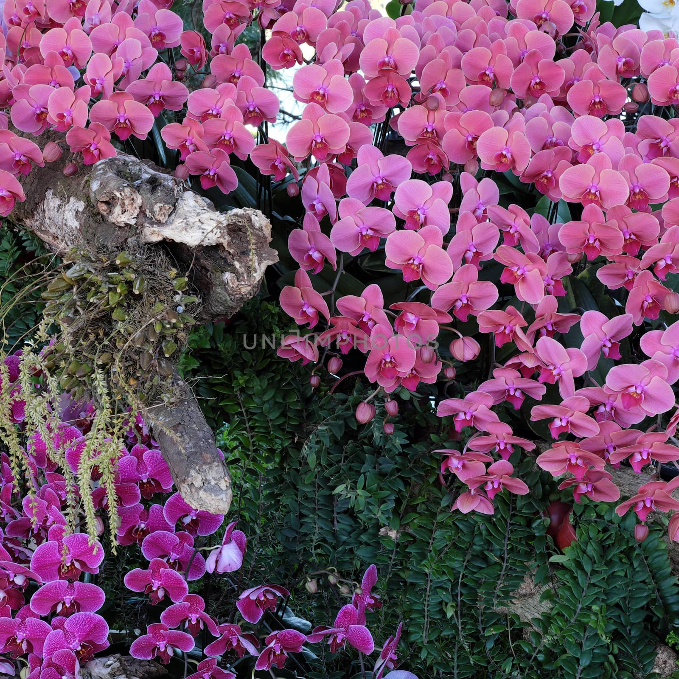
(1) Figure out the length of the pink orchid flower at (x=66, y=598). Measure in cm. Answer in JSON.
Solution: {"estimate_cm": 9.6}
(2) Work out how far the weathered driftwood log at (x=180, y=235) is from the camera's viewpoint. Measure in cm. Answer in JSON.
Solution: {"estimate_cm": 102.1}
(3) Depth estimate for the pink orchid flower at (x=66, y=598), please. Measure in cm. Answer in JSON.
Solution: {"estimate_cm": 114.1}
